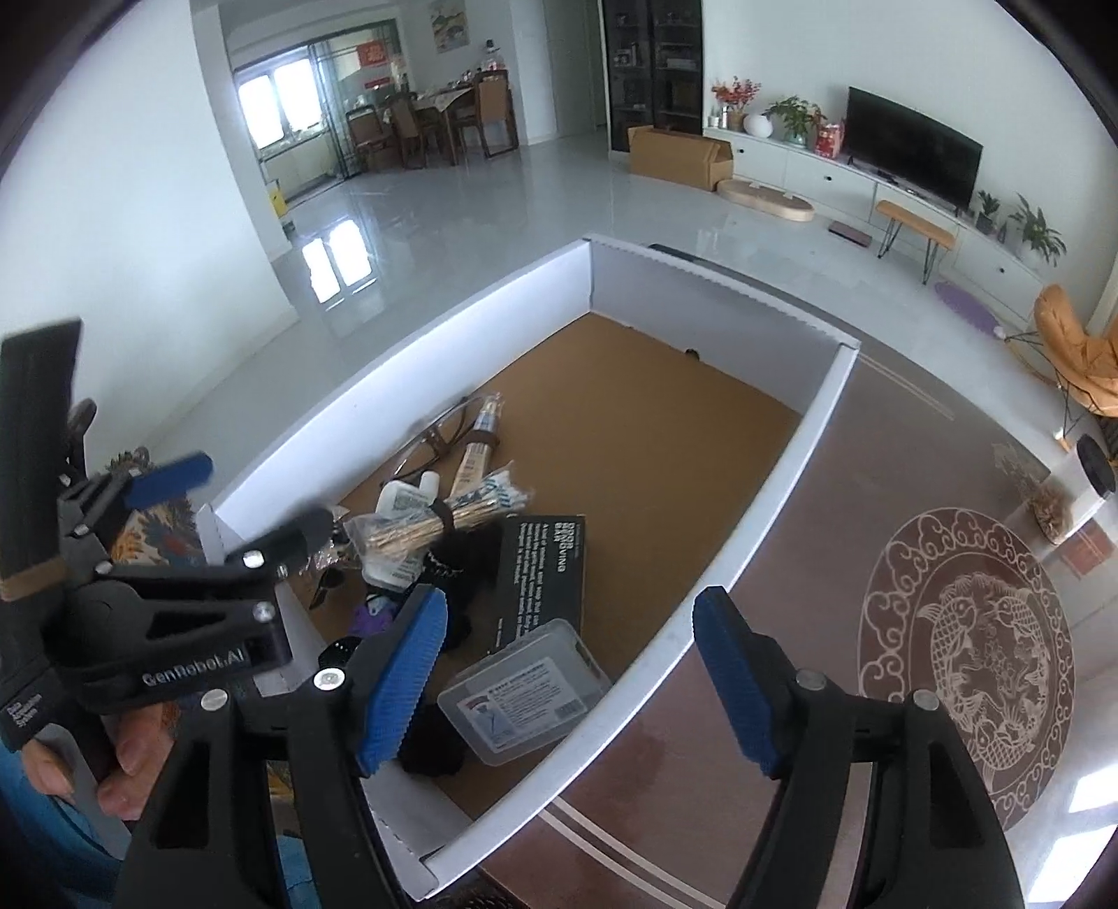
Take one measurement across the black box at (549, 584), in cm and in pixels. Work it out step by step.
Physical size ≈ 6.2 cm
Endpoints: (496, 582), (583, 586)
Apparent size = √((583 − 496)² + (586 − 582)²) = 87 px
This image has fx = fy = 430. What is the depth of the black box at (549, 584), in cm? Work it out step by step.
Distance from the camera = focal length × physical size ÷ apparent size = 430 × 6.2 ÷ 87 = 30.6 cm
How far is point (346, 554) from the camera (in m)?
0.330
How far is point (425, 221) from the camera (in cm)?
240.1
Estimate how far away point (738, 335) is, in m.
0.396
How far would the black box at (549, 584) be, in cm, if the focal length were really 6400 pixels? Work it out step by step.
Distance from the camera = focal length × physical size ÷ apparent size = 6400 × 6.2 ÷ 87 = 456.1 cm
